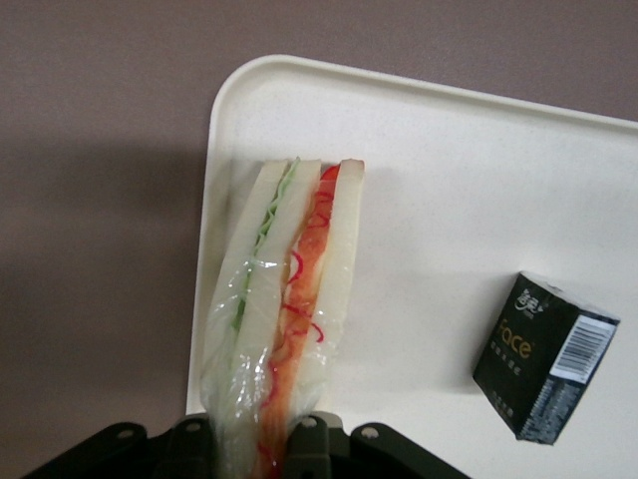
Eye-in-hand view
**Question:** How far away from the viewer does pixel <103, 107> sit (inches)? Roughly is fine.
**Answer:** 8 in

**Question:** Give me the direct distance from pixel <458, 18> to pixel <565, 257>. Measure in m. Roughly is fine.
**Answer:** 0.15 m

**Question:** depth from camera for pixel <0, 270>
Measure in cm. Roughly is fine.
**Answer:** 21 cm

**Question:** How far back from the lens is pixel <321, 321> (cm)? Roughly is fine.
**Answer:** 13 cm

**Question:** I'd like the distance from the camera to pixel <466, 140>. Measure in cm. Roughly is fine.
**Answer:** 21 cm

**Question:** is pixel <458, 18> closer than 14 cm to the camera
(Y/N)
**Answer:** N

